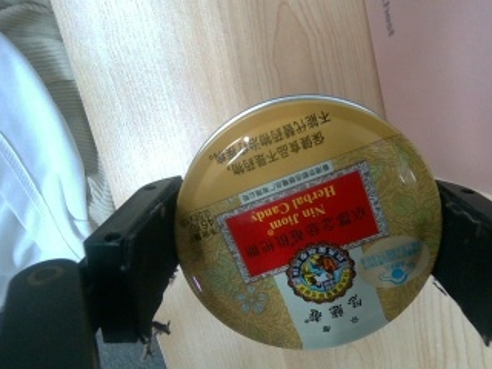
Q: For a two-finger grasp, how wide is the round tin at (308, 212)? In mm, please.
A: 64 mm
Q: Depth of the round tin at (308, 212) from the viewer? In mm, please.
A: 79 mm
